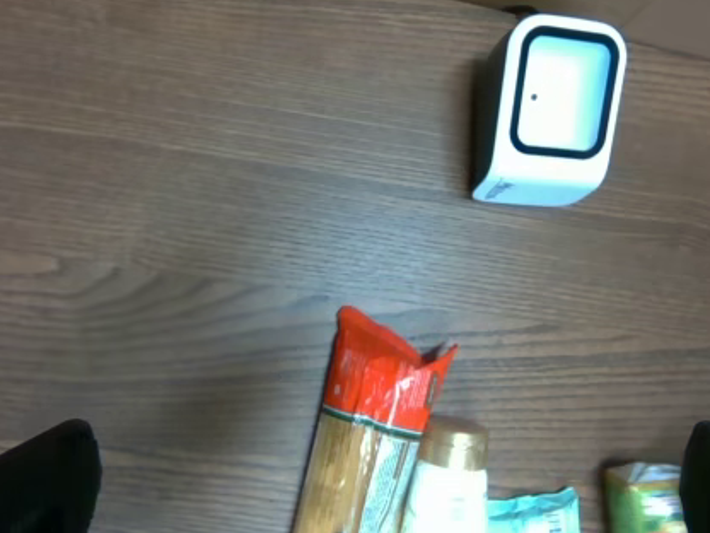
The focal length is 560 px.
**Question:** Less than 63 cm from the camera: is that where the surface at (704, 345) is?
**Answer:** Yes

**Question:** Report the depth value at the surface at (52, 111).
**Answer:** 39.9 cm or so.

**Question:** Given the surface at (535, 149) and the surface at (448, 45), return the one closer to the camera.
**Answer:** The nearer one is the surface at (535, 149).

**Question:** I'm checking: the surface at (24, 308) further than 63 cm from the camera?
**Answer:** No

